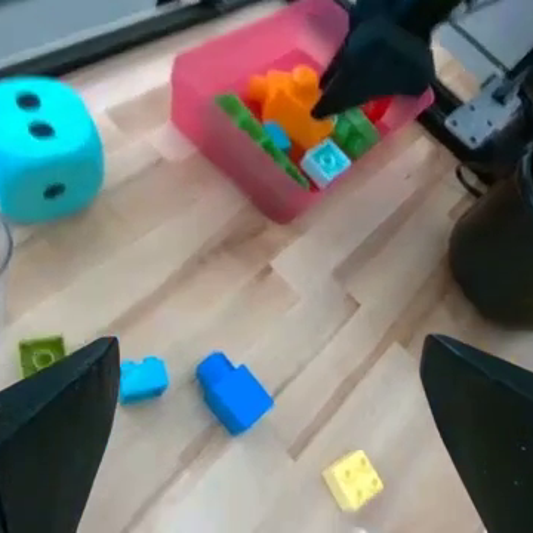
How far are the fingers' ends from the yellow block at [353, 480]? I need it in cm.
approximately 29.1 centimetres
quick check: the small green block at [40, 350] left or right of the tool tip
left
Tell me the distance from the viewpoint to the small green block at [40, 350]. I need it in cm.
approximately 32.8 centimetres
